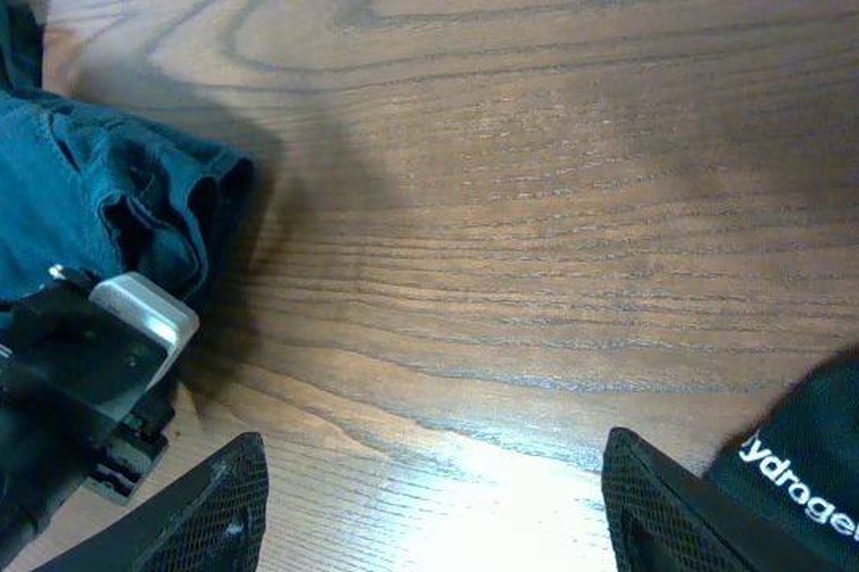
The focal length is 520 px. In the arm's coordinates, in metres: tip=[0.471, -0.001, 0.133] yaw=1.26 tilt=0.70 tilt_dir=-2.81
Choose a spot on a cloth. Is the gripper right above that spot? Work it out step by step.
Cloth: at (94, 193)
Where the gripper would land: (581, 400)
Gap right in the picture: about -0.220 m
Gap up in the picture: about 0.097 m
Picture right, in the arm's axes = (cos(yaw), sin(yaw)) = (cos(1.26), sin(1.26)) = (0.306, 0.952)
Picture up, in the arm's axes = (-sin(yaw), cos(yaw)) = (-0.952, 0.306)
Move = gap right * picture right + gap up * picture up = -0.220 * (0.306, 0.952) + 0.097 * (-0.952, 0.306) = (-0.160, -0.180) m
Goal = tip + move = (0.471, -0.001) + (-0.160, -0.180) = (0.311, -0.181) m
Distance to move = sqrt((-0.160)^2 + (-0.180)^2) = 0.241 m
Lined up (within 0.02 m)? 0.241 >= 0.02, so no
